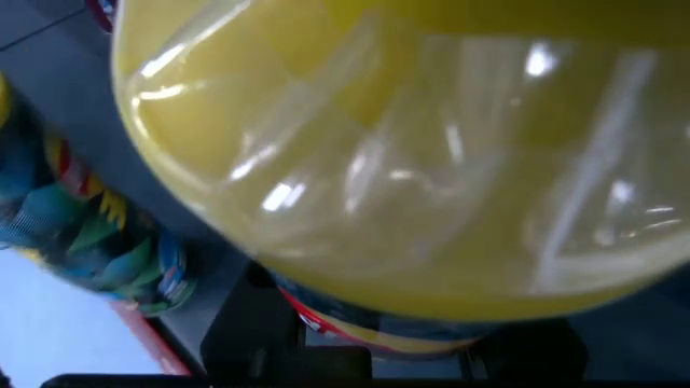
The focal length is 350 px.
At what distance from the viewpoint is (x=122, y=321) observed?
0.290 m

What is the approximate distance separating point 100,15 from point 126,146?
19.9cm

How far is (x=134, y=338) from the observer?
284 millimetres

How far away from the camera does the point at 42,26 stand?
1.600ft

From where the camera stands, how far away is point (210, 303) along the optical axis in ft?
0.947

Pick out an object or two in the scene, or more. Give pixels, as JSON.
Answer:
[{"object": "yellow lid", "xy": [399, 151]}]

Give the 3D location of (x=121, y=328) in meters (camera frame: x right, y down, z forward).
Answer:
(-0.179, 0.109, 0.287)

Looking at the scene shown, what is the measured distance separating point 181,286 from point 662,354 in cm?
37.7

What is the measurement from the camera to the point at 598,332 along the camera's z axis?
279 mm

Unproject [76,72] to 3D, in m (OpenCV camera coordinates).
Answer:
(-0.330, -0.152, 0.437)

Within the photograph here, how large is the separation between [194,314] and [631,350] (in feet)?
1.135

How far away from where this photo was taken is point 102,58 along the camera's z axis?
1.474 ft

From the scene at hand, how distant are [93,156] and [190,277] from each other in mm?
193

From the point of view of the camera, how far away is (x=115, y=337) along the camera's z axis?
285 millimetres

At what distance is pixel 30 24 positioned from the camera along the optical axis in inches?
19.35
